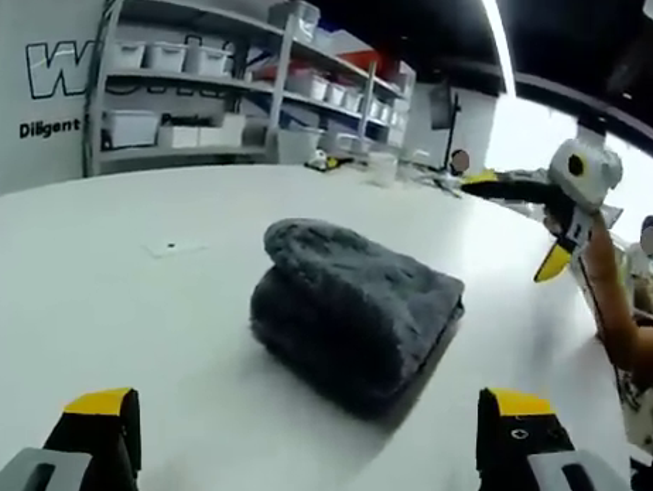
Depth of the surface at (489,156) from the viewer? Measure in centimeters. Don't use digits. Five hundred five centimetres.
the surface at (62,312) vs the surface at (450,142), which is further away The surface at (450,142).
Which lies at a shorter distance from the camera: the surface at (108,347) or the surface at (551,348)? The surface at (108,347).
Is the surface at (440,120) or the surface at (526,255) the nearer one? The surface at (526,255).
